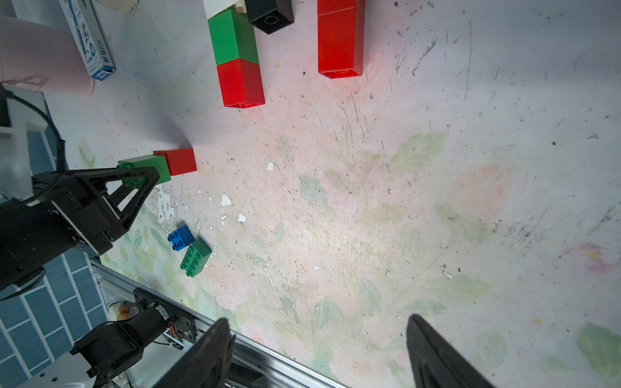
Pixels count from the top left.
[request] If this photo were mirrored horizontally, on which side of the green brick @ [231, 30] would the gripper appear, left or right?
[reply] Left
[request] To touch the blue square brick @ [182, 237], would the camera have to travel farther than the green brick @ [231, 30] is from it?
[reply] Yes
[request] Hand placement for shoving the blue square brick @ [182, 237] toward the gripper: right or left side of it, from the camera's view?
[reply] Left
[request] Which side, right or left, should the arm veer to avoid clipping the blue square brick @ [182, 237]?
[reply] Right
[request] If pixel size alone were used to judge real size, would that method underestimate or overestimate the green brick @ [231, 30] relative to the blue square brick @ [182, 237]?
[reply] Overestimate
